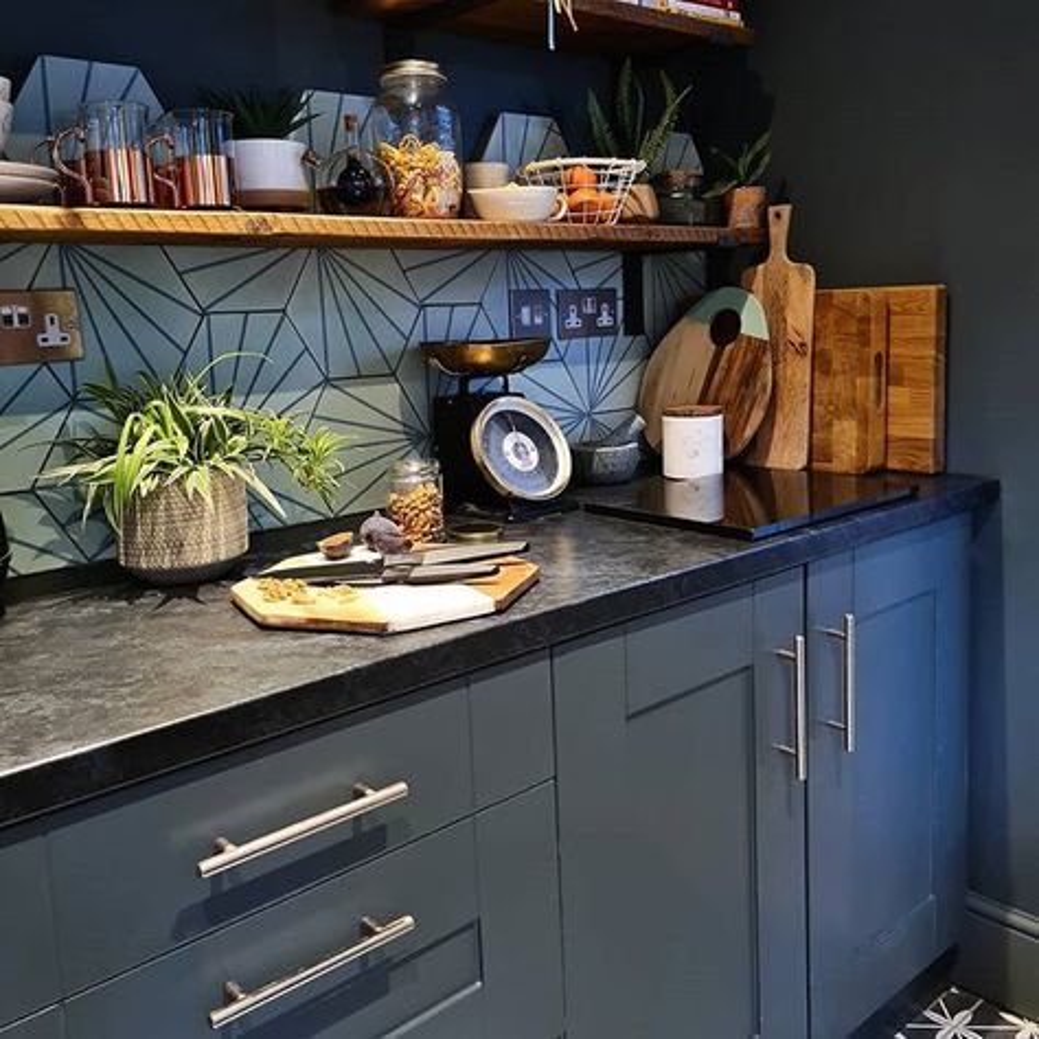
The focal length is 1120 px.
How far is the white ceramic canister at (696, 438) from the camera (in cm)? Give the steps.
Edge pixels: (691, 405), (691, 481)
Physical size ≈ 14.3 cm
Size in the image = 481 - 405 = 76 px
Distance from the camera = focal length * physical size / size in the image = 1120 * 14.3 / 76 = 210.7 cm
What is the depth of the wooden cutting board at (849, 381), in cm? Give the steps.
Edge pixels: (850, 289), (848, 474)
Physical size ≈ 34.6 cm
Size in the image = sqrt((850 - 848)^2 + (474 - 289)^2) = 185 px
Distance from the camera = focal length * physical size / size in the image = 1120 * 34.6 / 185 = 209.5 cm
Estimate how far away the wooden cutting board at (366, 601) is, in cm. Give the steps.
Edge pixels: (233, 605), (536, 582)
Physical size ≈ 35.1 cm
Size in the image = sqrt((536 - 233)^2 + (605 - 582)^2) = 304 px
Distance from the camera = focal length * physical size / size in the image = 1120 * 35.1 / 304 = 129.3 cm
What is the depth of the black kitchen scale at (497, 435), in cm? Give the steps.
Edge pixels: (497, 340), (497, 510)
Physical size ≈ 28.7 cm
Size in the image = 510 - 340 = 170 px
Distance from the camera = focal length * physical size / size in the image = 1120 * 28.7 / 170 = 189.1 cm
